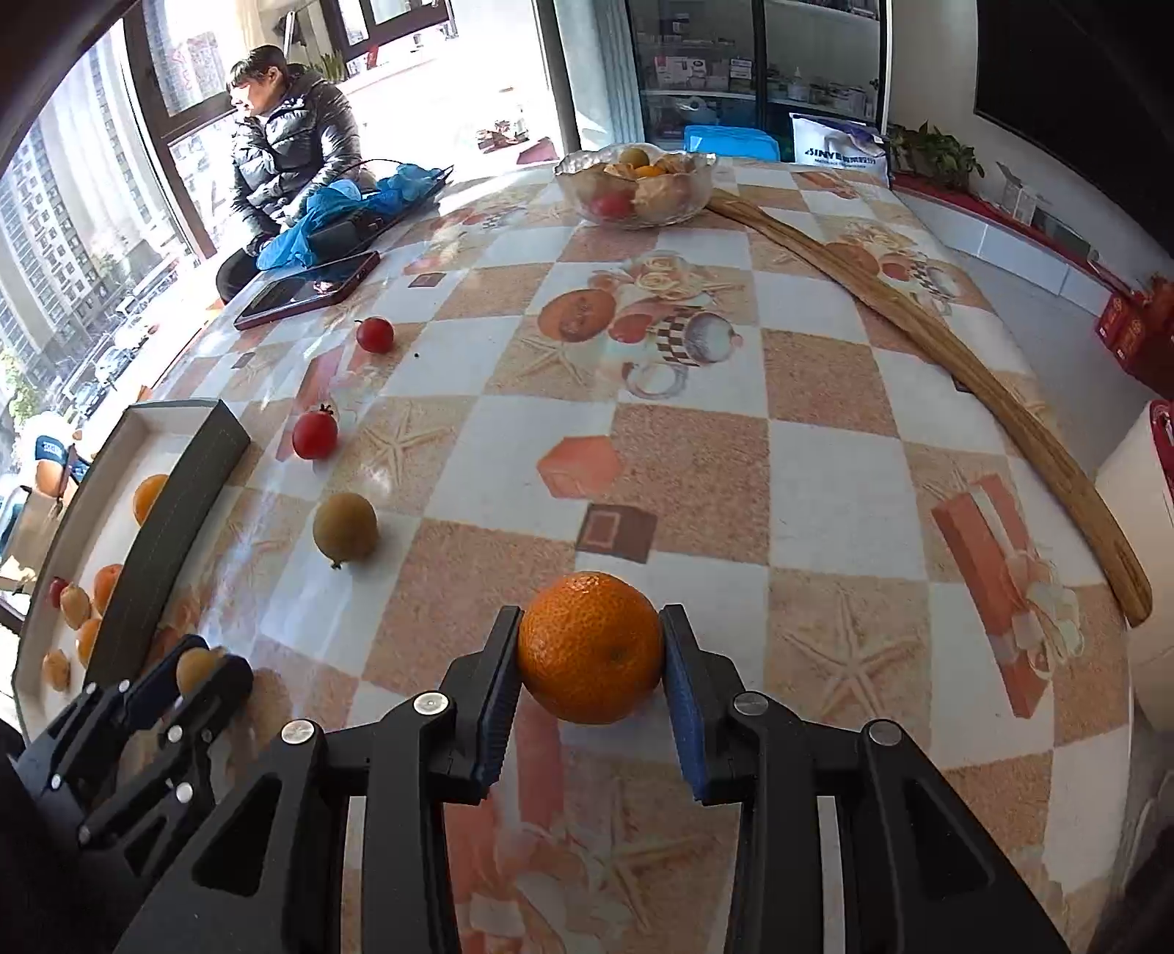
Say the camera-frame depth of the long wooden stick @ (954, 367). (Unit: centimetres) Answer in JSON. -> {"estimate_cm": 16.7}
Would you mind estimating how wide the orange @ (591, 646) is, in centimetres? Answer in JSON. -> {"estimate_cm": 3.3}
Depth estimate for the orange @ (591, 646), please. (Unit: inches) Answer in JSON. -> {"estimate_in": 3.6}
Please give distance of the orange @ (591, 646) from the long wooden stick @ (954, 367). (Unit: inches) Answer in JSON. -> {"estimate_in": 8.7}
